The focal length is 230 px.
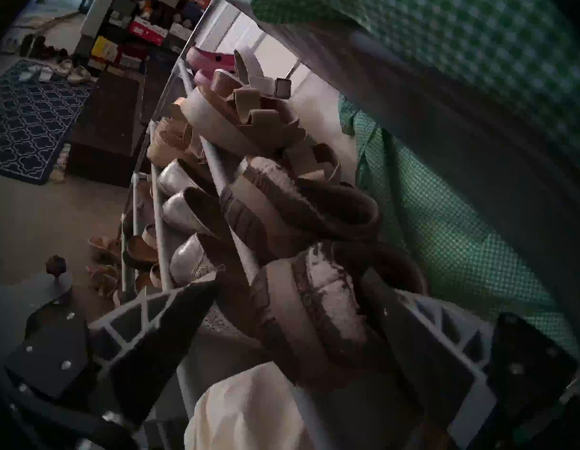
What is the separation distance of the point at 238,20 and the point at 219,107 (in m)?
1.622

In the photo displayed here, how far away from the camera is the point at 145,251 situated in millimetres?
445

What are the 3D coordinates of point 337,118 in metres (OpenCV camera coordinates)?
(0.109, -0.246, 0.522)

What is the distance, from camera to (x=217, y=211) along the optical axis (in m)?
0.392

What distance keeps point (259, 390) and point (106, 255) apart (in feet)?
2.590

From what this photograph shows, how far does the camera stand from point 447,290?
30.9cm

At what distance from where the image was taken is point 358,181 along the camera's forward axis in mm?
436

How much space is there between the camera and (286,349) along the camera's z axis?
0.104 meters

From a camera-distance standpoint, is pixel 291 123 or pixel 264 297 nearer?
pixel 264 297

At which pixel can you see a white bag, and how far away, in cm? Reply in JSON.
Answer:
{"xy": [253, 417], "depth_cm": 18.2}

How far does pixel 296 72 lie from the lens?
2.158 ft

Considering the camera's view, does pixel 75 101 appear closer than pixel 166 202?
No

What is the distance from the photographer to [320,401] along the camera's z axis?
124mm

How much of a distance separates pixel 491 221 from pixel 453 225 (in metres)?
0.072

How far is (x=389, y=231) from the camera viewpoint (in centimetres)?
38.3

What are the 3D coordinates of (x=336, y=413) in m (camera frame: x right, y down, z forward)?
(0.028, 0.114, 0.126)

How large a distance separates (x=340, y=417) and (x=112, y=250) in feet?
2.868

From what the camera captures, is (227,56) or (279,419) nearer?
(279,419)
